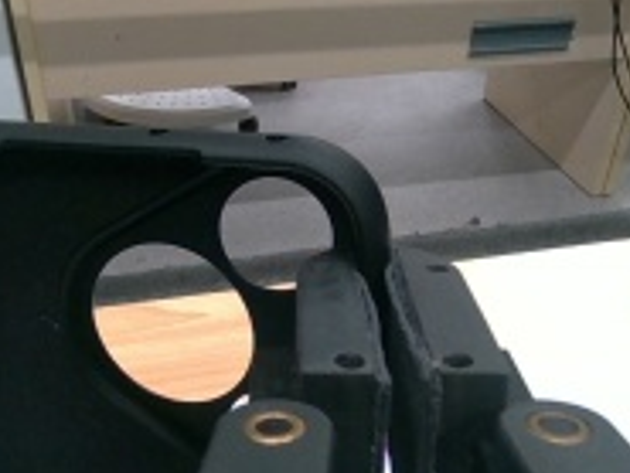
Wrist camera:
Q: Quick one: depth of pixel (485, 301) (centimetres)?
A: 37.5 cm.
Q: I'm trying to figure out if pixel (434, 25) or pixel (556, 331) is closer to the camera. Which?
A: Pixel (556, 331).
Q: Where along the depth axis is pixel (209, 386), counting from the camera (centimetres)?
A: 30.1 cm.
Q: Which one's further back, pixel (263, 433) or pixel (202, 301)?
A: Pixel (202, 301).
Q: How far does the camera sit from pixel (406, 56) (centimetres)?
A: 141.3 cm.
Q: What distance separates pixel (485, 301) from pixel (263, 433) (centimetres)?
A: 31.6 cm.
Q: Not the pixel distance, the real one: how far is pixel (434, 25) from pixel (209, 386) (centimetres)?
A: 120.4 cm.
